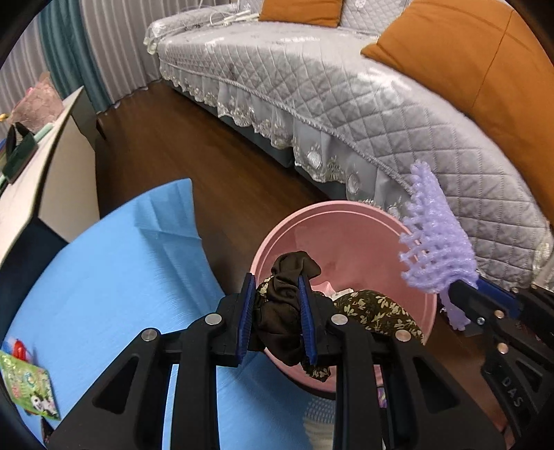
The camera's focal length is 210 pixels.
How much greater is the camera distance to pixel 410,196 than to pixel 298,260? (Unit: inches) 6.7 in
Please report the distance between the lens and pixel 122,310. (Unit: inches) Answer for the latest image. 7.1 in
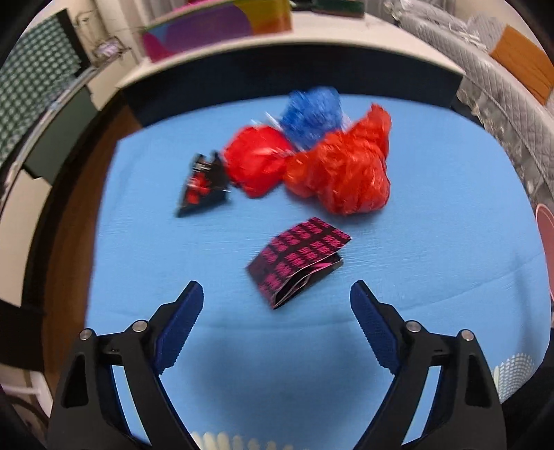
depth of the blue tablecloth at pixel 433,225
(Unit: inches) 7.0 in
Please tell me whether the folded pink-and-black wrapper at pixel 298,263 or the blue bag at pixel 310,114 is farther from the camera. the blue bag
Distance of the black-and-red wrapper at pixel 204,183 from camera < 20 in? yes
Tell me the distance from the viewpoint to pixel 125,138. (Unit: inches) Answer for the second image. 11.9 in
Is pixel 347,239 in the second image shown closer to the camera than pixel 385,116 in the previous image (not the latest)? yes
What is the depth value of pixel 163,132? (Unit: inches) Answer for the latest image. 11.2 in
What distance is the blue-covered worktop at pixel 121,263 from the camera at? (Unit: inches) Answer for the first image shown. 8.2 in
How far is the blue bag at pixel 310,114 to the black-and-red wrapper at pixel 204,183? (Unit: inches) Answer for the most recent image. 4.9 in
